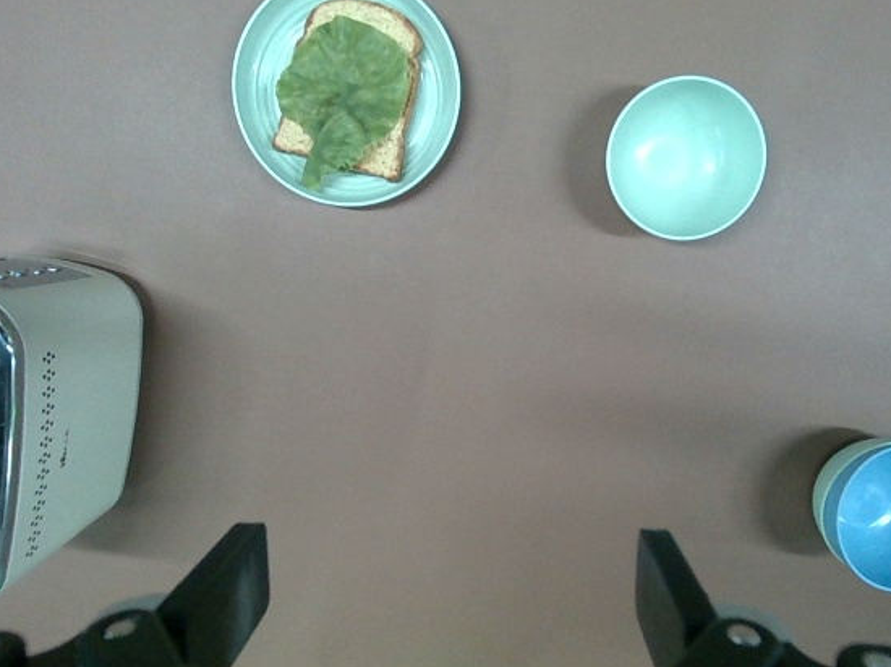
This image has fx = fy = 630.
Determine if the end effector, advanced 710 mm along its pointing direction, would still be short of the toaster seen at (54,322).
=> No.
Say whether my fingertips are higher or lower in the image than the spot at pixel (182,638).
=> Higher.
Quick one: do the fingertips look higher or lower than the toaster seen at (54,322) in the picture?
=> Lower.
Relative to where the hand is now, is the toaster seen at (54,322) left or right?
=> left
